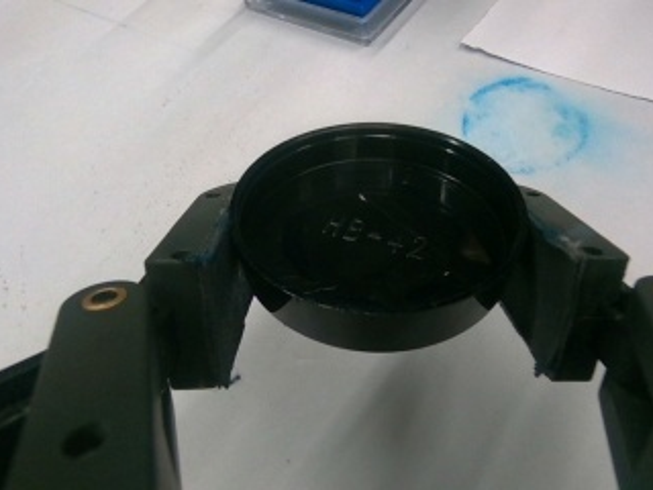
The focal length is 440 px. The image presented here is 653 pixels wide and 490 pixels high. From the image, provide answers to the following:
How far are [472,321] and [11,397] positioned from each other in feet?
0.26

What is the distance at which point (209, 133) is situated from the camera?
20.7cm

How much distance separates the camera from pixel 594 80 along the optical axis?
0.553ft

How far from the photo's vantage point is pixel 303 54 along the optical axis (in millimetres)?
220

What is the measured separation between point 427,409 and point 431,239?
0.06m

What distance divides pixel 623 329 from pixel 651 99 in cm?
13.2

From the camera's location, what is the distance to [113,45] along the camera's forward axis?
0.871 feet

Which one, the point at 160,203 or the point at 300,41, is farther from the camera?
the point at 300,41

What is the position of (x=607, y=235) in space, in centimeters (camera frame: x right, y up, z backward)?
(9.1, 0.3, -13.8)

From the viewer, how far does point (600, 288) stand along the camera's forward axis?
74 millimetres

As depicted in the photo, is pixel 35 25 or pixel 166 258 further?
pixel 35 25

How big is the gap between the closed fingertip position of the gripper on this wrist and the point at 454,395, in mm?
58

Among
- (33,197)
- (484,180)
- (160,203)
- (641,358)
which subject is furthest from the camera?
(33,197)

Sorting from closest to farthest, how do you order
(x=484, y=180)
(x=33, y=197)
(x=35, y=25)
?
1. (x=484, y=180)
2. (x=33, y=197)
3. (x=35, y=25)

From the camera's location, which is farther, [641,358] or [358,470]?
[358,470]

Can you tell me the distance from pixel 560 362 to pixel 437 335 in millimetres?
23

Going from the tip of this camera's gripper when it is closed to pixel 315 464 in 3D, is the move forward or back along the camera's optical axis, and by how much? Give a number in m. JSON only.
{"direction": "forward", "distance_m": 0.019}

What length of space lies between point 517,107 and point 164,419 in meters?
0.17

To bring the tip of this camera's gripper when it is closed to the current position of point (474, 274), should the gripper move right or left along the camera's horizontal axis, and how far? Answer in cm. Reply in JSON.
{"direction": "right", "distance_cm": 2.2}

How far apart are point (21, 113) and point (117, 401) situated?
259 millimetres

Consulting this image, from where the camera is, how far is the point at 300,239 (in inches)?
4.12

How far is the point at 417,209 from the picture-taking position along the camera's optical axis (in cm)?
10.7

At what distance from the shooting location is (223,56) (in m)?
0.23

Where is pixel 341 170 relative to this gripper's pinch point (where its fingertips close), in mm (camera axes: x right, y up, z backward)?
(-6, 15, -7)

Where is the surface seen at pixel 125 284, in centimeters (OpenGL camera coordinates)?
(-3.5, -0.7, -7.9)

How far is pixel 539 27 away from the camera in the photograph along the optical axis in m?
0.19

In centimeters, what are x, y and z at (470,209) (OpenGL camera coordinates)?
(3.4, 0.8, -10.3)
